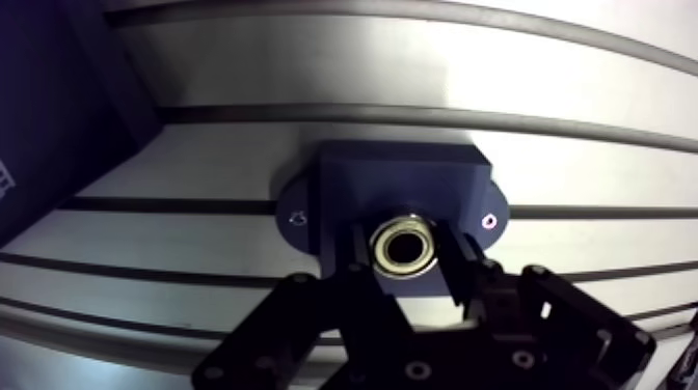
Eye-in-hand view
So how far away from us is the point at (363,202) in this picture, in mm?
171 mm or so.

which is deeper the point at (238,190) or the point at (397,213)
The point at (238,190) sits farther back.

Which one's nearer, the point at (666,116) or the point at (164,311)?
The point at (666,116) is closer.

Based on this photo, what's the distance between the point at (397,213) and the point at (363,202), in mm?
~15 mm

